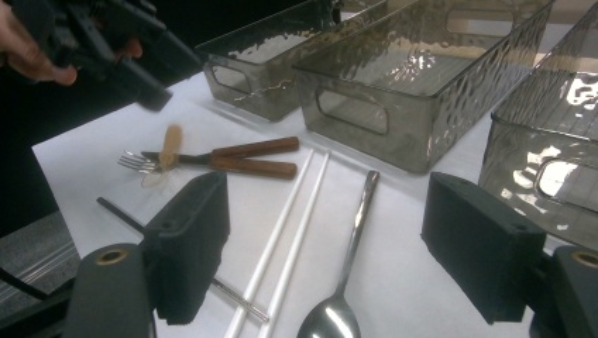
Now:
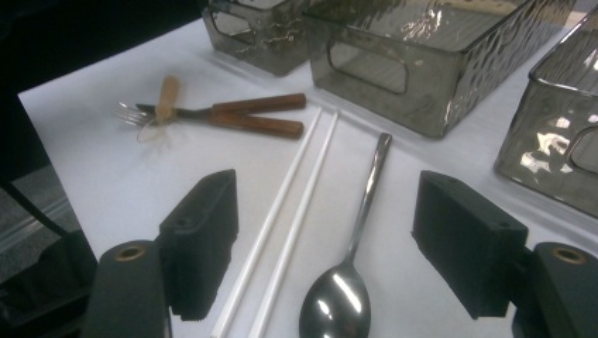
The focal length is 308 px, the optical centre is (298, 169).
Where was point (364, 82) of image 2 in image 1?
[351, 124]
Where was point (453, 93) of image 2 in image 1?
[430, 133]
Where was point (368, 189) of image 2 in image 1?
[357, 223]
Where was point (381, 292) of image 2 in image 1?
[372, 323]
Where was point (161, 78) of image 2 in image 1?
[165, 126]
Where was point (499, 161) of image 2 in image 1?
hidden
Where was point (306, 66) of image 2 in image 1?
[299, 112]
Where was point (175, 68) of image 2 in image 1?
[178, 117]
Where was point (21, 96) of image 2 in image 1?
[35, 148]
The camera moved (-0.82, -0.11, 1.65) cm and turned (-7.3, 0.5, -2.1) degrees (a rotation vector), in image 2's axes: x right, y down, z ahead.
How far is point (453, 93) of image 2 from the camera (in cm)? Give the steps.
Match in image 1: (430, 133)
Lens distortion: small
Corrected for the turn = (430, 133) rotated by (7.3, -0.5, 2.1) degrees = (432, 98)
Shift in x = 432 − 453 = -21 px
Pixels from centre = 432 − 298 = 134 px
Depth = (focal length × move right − pixels from centre × move ahead) ÷ shift = (308 × (-0.82) − 134 × 1.65) ÷ (-21) = (-252.56 − 221.1) ÷ (-21) = -473.66 ÷ (-21) = 22.6 cm
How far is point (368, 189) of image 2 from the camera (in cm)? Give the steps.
Match in image 1: (357, 223)
Lens distortion: small
Corrected for the turn = (357, 223) rotated by (7.3, -0.5, 2.1) degrees = (352, 185)
Shift in x = 352 − 368 = -16 px
Pixels from centre = 352 − 298 = 54 px
Depth = (focal length × move right − pixels from centre × move ahead) ÷ shift = (308 × (-0.82) − 54 × 1.65) ÷ (-16) = (-252.56 − 89.1) ÷ (-16) = -341.66 ÷ (-16) = 21.4 cm
